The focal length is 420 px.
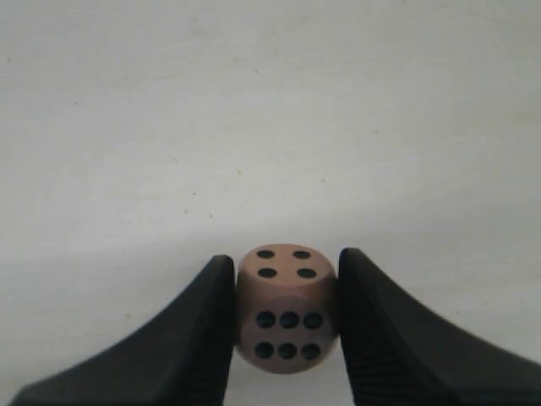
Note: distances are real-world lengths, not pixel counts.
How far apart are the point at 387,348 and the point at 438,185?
0.603ft

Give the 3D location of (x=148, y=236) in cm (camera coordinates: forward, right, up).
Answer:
(21.1, -6.1, -2.5)

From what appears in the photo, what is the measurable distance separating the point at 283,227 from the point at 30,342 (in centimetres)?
13.3

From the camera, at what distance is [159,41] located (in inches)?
8.74

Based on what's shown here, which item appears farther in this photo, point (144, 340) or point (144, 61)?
point (144, 61)

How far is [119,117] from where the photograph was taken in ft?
0.705

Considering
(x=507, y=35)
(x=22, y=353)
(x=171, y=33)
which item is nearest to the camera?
(x=22, y=353)

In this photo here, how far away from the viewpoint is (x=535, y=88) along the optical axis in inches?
9.81

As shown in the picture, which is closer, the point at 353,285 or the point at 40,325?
the point at 353,285

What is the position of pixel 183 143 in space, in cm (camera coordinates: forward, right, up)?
(21.8, -4.5, 2.3)

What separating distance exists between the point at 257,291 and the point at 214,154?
13.6 cm

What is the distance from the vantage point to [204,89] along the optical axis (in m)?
0.222

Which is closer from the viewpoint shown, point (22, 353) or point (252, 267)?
point (252, 267)

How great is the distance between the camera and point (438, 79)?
241mm

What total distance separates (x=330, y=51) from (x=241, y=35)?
0.051m

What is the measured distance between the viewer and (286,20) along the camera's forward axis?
233mm

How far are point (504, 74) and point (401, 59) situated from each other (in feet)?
0.209

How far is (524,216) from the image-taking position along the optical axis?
23.8cm

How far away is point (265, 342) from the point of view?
0.071 meters

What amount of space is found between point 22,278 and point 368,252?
6.80 inches

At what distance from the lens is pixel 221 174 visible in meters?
0.219

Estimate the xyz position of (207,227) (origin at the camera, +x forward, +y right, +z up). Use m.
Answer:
(0.215, -0.032, -0.021)

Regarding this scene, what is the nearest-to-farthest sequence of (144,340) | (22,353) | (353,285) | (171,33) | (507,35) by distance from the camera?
(144,340)
(353,285)
(22,353)
(171,33)
(507,35)
